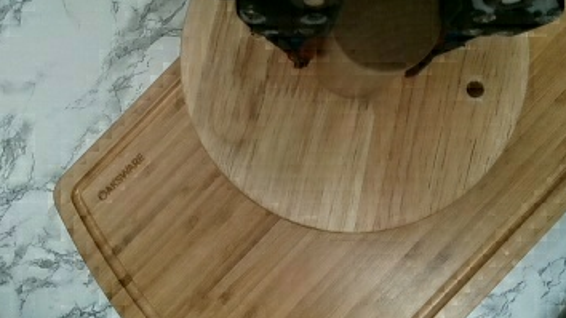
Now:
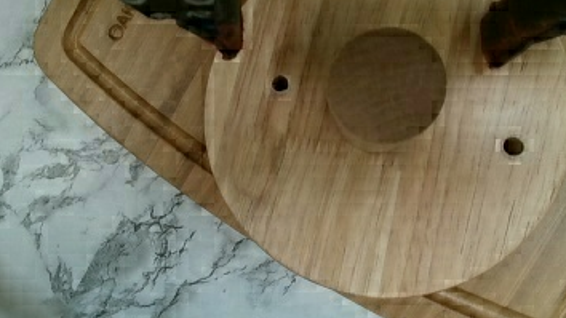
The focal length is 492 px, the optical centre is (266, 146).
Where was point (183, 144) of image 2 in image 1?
[120, 273]
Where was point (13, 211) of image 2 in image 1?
[13, 281]
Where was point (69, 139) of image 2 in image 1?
[59, 246]
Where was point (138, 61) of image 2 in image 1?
[110, 216]
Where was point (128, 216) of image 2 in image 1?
[79, 305]
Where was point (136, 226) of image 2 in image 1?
[82, 313]
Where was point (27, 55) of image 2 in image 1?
[51, 186]
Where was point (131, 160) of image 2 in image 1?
[91, 270]
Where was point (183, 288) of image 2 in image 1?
out of view
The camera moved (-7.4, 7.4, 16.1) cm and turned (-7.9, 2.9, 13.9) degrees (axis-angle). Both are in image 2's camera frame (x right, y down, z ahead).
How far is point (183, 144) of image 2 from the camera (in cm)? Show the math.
In image 1: (120, 273)
Lens distortion: small
Corrected for the turn = (120, 273) rotated by (7.9, -2.9, -13.9) degrees = (124, 238)
Parallax in y = 238 - 144 = 94 px
Pixels from centre = 238 - 146 = 92 px
Depth = (focal length * move down - pixels from centre * move ahead) / parallax = (492 * 7.4 - 92 * 16.1) / 94 = (3640.8 - 1481.2) / 94 = 2159.6 / 94 = 23.0 cm
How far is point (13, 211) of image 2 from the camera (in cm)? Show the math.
In image 1: (13, 281)
Lens distortion: small
Corrected for the turn = (13, 281) rotated by (7.9, -2.9, -13.9) degrees = (23, 272)
Parallax in y = 272 - 211 = 61 px
Pixels from centre = 272 - 146 = 126 px
Depth = (focal length * move down - pixels from centre * move ahead) / parallax = (492 * 7.4 - 126 * 16.1) / 61 = (3640.8 - 2028.6) / 61 = 1612.2 / 61 = 26.4 cm
